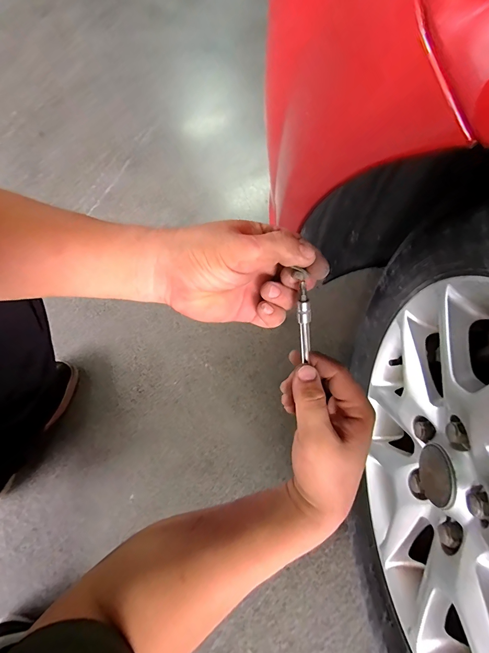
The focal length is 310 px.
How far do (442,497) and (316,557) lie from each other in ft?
1.086

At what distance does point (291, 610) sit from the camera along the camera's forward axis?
506 mm

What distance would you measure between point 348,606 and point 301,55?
2.679ft

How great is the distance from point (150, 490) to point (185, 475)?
0.229ft

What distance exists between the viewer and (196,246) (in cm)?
23.4

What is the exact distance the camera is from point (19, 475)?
0.598m

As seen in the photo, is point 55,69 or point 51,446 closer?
point 51,446

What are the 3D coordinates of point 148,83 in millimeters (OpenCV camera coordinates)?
(-337, -850, 1093)

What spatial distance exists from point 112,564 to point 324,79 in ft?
2.009

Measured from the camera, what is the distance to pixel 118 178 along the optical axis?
0.913m

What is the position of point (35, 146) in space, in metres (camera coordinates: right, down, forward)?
(-0.639, -0.550, 0.954)

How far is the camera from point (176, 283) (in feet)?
0.816

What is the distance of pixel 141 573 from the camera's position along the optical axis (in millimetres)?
275

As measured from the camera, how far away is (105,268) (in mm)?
248

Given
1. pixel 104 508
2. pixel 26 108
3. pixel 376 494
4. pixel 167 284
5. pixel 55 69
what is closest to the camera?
pixel 167 284

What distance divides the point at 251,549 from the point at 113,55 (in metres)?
1.557

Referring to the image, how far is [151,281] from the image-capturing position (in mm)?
256

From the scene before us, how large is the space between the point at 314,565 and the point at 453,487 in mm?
352

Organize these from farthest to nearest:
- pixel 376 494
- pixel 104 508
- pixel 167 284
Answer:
1. pixel 104 508
2. pixel 376 494
3. pixel 167 284

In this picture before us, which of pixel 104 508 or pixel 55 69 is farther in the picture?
pixel 55 69

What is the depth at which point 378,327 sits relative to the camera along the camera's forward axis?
49.2cm

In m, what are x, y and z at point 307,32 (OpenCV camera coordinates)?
(0.077, -0.356, 0.379)

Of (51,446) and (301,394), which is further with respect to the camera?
(51,446)
